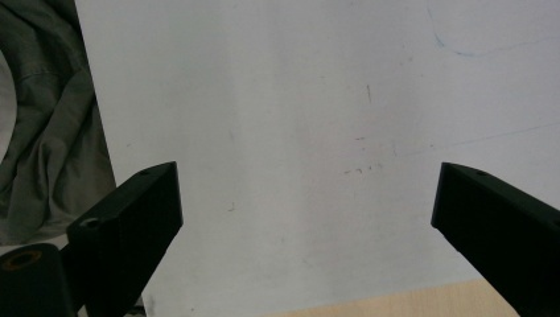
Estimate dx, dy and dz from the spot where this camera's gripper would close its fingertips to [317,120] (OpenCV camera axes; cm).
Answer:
(2.4, -3.9, 13.7)

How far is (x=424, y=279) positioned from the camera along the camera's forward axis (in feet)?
0.829

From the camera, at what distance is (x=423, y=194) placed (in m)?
0.249

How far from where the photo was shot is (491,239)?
0.248ft

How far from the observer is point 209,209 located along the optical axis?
256 mm

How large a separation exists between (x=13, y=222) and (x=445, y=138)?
478 mm

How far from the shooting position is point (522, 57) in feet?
0.791

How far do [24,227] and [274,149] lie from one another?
1.088 ft

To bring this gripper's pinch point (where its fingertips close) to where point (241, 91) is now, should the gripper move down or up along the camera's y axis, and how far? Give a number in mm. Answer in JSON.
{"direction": "up", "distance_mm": 64}

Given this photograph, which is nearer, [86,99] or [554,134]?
[554,134]

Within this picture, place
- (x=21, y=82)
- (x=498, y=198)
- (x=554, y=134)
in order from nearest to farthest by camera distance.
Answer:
(x=498, y=198) → (x=554, y=134) → (x=21, y=82)

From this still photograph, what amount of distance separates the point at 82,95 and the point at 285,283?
0.341 meters

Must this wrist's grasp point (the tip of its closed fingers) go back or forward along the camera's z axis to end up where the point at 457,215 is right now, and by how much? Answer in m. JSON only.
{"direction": "back", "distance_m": 0.024}

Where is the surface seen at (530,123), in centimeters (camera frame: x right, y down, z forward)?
(21.4, -3.0, 24.3)

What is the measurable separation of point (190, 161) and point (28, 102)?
26.3cm

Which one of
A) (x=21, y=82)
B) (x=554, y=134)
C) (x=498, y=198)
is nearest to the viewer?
(x=498, y=198)

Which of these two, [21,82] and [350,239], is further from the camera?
[21,82]

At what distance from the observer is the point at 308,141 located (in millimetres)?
250

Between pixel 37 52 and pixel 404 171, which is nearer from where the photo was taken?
pixel 404 171

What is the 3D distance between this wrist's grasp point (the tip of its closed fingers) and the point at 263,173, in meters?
0.142

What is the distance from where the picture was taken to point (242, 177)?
25.4 cm

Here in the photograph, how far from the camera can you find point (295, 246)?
0.837 feet

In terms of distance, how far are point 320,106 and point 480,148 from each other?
0.142 meters

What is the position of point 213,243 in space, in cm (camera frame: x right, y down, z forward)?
(-5.9, 7.7, 25.8)

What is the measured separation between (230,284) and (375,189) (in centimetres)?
15.5

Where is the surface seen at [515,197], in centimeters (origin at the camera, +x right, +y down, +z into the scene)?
(5.9, 1.0, 7.1)

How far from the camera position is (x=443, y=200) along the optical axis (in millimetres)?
94
